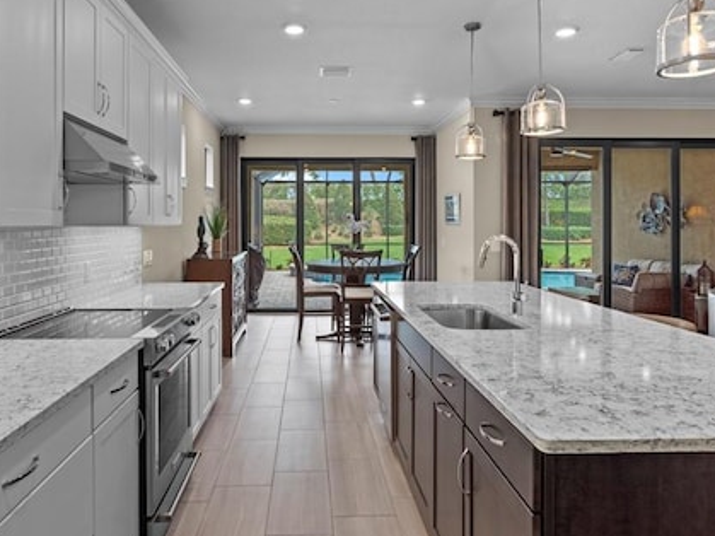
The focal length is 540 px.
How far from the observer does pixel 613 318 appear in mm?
2602

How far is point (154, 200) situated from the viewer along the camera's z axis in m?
3.32

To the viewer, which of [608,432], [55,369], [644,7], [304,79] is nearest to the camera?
[608,432]

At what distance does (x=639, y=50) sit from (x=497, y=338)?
3.53 m

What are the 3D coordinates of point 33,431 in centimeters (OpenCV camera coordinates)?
(-80, 40, 132)

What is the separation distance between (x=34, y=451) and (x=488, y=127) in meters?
5.69

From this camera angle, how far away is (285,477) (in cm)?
301

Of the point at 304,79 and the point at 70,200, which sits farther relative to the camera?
the point at 304,79

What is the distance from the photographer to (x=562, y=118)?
3.06 meters

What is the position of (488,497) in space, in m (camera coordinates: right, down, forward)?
(0.35, 0.62, 1.55)

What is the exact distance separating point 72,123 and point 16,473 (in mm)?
1430

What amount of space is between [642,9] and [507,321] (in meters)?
2.45

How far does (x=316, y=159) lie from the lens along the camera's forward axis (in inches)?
309

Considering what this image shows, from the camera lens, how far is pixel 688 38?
180 cm

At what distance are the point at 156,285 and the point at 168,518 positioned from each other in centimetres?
201

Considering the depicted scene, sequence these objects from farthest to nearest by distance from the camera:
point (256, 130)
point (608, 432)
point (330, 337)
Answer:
point (256, 130) → point (330, 337) → point (608, 432)

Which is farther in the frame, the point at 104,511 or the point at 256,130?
the point at 256,130

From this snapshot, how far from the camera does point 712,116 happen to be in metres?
6.43

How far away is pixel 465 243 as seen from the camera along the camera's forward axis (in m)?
6.49

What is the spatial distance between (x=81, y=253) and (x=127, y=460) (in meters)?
1.48

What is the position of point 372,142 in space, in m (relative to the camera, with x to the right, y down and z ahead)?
(0.22, -1.87, 7.91)

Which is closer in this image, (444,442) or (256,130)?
(444,442)

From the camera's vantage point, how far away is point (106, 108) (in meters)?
2.51
